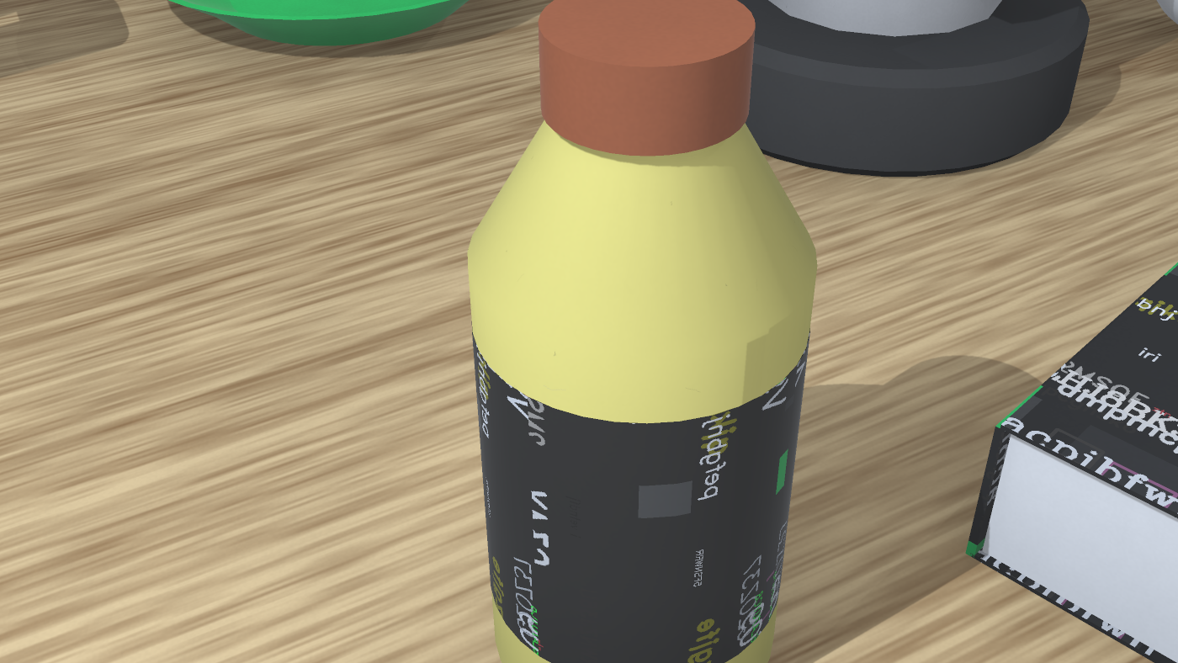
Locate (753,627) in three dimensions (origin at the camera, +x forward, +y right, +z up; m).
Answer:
(0.227, 0.029, -0.052)

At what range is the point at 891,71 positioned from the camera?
14.64 inches

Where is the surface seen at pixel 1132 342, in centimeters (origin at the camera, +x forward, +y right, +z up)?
(26.6, 11.1, -0.2)

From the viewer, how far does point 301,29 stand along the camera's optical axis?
451 millimetres

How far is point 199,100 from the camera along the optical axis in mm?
437

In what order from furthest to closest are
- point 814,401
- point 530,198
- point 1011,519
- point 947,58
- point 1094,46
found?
point 1094,46 > point 947,58 > point 814,401 > point 1011,519 > point 530,198

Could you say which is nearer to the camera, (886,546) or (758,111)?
(886,546)

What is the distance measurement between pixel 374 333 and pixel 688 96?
0.17 m

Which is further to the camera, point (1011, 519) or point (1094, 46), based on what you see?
point (1094, 46)

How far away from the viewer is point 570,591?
0.695 ft

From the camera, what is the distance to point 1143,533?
23.5cm

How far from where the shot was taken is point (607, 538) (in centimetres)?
20.2

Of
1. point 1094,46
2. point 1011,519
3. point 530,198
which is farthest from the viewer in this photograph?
point 1094,46

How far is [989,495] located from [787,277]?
0.303 ft

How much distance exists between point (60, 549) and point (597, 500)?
0.438 feet

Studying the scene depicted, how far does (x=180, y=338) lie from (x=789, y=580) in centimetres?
16.6

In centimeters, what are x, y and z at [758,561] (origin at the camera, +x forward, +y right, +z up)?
(21.7, 2.8, -3.8)

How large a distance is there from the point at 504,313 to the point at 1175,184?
277 millimetres

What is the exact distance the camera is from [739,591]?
217 millimetres

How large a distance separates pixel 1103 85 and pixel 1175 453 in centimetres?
23.9

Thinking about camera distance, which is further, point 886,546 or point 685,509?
point 886,546

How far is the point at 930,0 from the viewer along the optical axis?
0.39 meters

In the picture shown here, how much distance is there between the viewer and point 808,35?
0.39 meters
